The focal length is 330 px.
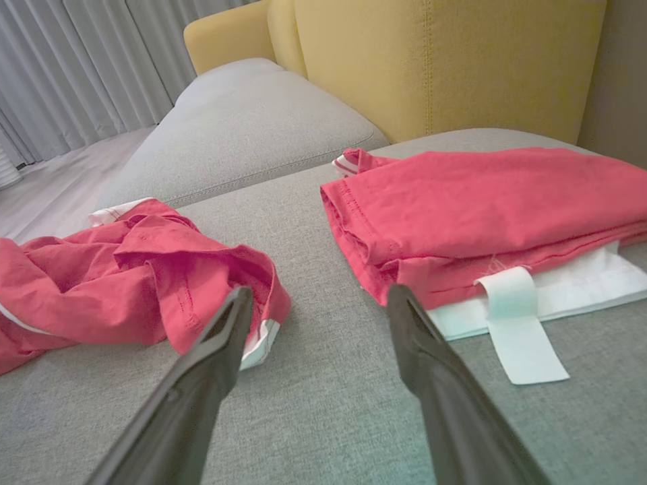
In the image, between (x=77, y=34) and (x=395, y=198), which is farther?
(x=77, y=34)

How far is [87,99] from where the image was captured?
3093 mm

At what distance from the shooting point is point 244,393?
0.513ft

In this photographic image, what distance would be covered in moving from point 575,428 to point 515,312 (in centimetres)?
5.4

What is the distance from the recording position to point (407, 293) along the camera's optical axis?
9.9 cm

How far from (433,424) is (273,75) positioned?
139.4cm

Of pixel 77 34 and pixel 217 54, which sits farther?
pixel 77 34

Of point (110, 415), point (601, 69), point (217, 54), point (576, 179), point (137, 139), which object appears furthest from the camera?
point (137, 139)

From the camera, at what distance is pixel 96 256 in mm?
220

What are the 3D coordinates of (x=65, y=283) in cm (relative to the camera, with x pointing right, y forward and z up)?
(-17.3, 21.3, -2.7)

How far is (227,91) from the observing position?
109.6 centimetres

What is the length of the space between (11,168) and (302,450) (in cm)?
362.1

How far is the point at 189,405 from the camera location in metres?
0.06

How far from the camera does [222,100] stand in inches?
38.49

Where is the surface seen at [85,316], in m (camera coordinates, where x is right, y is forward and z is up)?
(-0.129, 0.173, -0.040)

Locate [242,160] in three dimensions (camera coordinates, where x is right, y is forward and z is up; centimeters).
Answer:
(-13.6, 56.9, 13.7)

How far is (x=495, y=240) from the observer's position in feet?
0.59

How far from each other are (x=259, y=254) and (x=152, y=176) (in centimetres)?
50.8

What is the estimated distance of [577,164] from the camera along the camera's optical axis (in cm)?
23.3

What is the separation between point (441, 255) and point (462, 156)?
3.96 inches

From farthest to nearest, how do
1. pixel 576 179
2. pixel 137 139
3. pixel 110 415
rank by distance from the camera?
pixel 137 139, pixel 576 179, pixel 110 415

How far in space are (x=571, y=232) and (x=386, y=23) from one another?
0.49 metres
